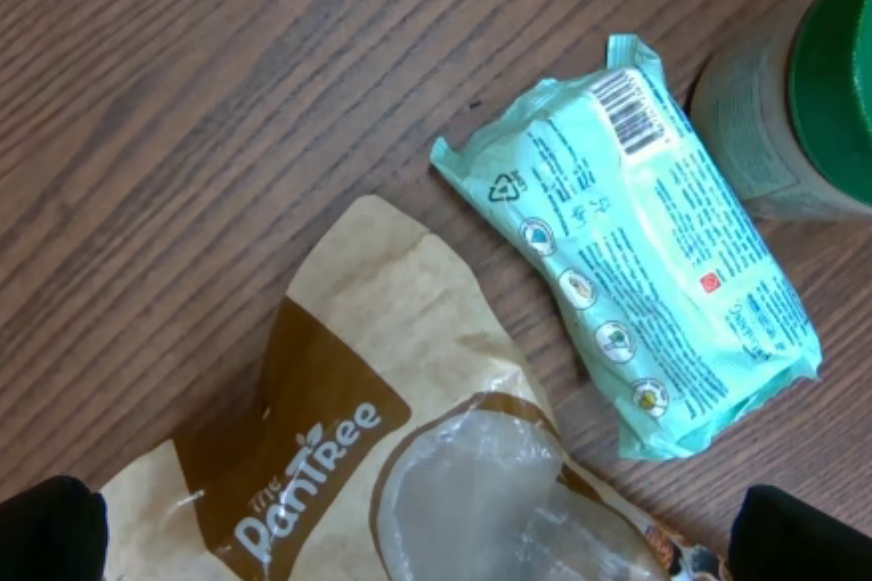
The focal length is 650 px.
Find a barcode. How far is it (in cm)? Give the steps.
Location: (620, 90)
Edge pixels: (611, 75), (648, 146)
Size in the image = √((648 - 611)² + (146 - 75)²) = 80 px
Physical size ≈ 2.5 cm
Distance = focal length × physical size / size in the image = 650 × 2.5 / 80 = 20.3 cm
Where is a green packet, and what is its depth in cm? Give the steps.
Location: (590, 176)
Edge pixels: (534, 90), (730, 423)
Size in the image = √((730 - 534)² + (423 - 90)²) = 386 px
Physical size ≈ 12.2 cm
Distance = focal length × physical size / size in the image = 650 × 12.2 / 386 = 20.5 cm
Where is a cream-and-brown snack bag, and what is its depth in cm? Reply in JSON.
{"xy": [391, 516], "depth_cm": 20.9}
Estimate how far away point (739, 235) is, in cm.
20.3
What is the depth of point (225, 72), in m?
0.219
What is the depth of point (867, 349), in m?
0.229
